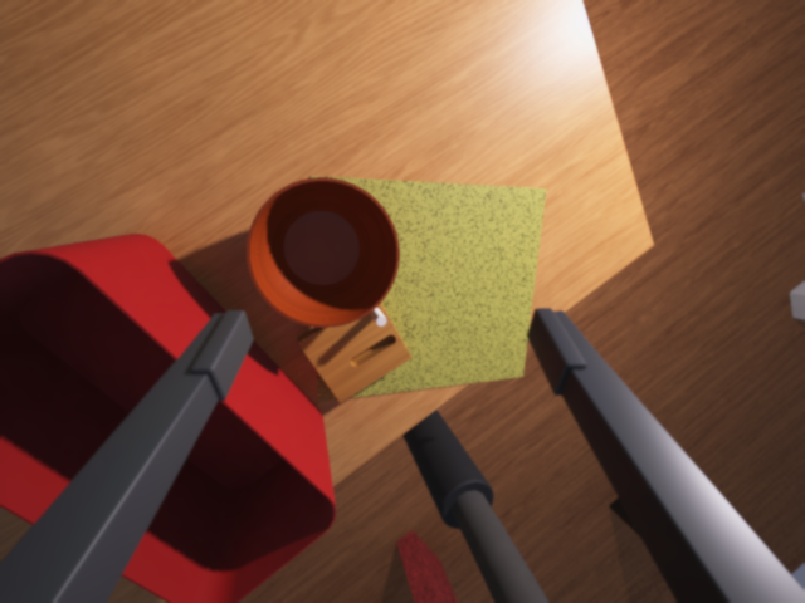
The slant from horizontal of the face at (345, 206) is 59°.
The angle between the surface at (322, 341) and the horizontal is 0°.
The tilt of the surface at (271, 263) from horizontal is 62°.
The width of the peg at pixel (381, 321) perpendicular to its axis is 1 centimetre.
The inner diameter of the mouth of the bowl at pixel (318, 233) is 14 centimetres.
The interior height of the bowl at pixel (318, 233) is 6 centimetres.
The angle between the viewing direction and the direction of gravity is 22°.
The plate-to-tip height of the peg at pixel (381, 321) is 3 centimetres.
